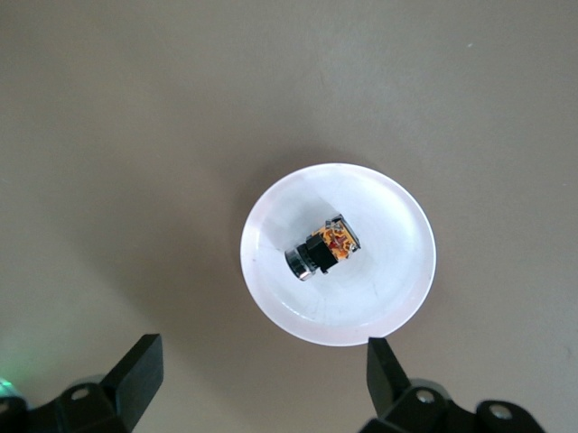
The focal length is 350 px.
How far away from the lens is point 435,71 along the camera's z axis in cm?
29.9

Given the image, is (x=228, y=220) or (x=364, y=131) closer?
(x=364, y=131)

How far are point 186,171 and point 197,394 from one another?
272 mm

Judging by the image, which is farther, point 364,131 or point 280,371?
point 280,371

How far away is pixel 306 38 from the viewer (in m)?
0.31

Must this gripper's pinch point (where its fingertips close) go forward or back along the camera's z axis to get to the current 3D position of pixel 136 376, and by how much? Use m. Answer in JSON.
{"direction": "back", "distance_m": 0.040}

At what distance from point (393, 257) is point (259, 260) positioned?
0.13m

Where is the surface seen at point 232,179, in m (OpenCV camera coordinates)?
(-0.059, -0.039, 0.350)

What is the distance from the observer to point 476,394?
368 millimetres

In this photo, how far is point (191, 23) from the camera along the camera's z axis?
320mm

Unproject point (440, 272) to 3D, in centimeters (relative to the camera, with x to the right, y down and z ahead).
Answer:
(14.6, 5.4, 34.2)

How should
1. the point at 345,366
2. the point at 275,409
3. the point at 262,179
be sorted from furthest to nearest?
the point at 275,409 > the point at 345,366 > the point at 262,179

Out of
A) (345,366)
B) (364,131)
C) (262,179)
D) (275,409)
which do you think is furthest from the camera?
(275,409)

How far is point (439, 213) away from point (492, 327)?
132mm

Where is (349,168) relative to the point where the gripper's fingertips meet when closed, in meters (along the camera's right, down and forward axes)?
(0.063, -0.105, 0.152)

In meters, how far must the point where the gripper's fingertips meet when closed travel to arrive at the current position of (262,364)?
0.26

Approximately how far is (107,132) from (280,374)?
12.74 inches

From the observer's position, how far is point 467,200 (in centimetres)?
32.2

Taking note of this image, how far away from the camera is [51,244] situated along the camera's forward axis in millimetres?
402

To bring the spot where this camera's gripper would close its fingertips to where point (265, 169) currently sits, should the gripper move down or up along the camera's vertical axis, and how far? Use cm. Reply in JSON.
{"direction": "up", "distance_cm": 10.8}

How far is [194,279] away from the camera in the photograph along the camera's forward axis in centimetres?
38.5

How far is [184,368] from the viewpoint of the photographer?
1.367ft

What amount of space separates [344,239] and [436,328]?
144mm

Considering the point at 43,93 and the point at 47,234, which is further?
the point at 47,234

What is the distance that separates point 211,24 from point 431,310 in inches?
13.69

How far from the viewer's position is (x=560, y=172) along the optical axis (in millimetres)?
304

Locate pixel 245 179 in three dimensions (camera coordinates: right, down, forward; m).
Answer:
(-0.046, -0.039, 0.348)
